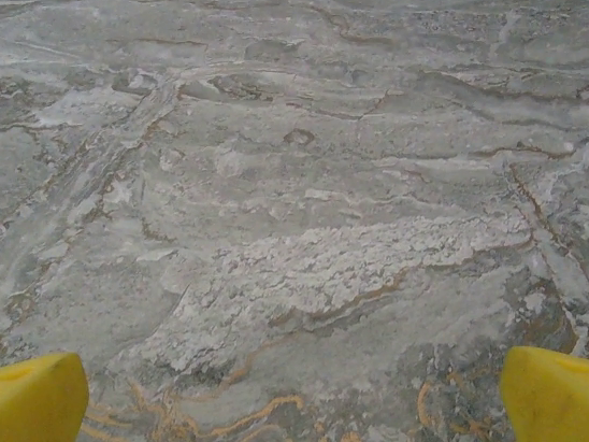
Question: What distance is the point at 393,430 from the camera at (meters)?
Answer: Estimated at 0.129 m.

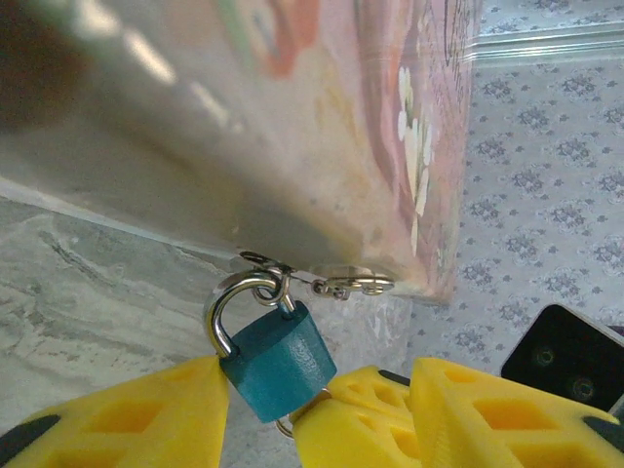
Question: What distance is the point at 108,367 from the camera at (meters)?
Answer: Estimated at 0.114 m.

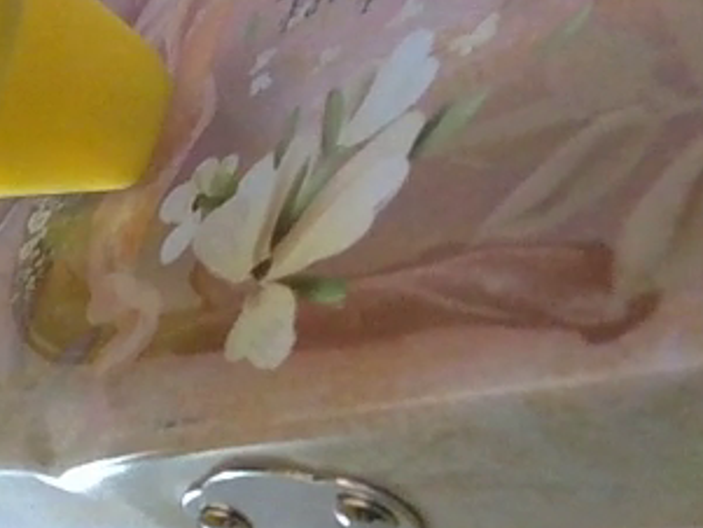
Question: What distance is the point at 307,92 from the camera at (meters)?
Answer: Estimated at 0.088 m.

